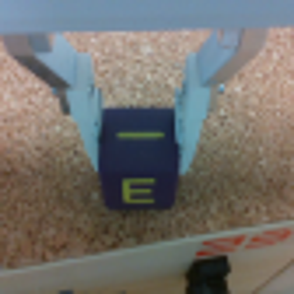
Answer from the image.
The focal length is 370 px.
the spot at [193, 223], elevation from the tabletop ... 0.0 inches
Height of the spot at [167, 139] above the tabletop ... 1.0 inches
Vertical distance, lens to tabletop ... 6.7 inches
